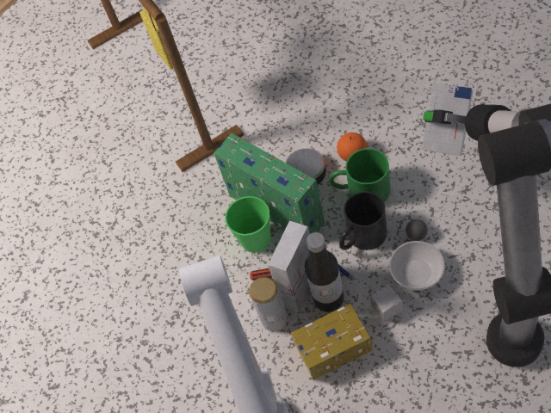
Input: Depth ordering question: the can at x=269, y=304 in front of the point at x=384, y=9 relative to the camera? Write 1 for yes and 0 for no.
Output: 1
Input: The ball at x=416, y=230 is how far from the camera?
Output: 5 ft
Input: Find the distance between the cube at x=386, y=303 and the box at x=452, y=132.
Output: 1 ft
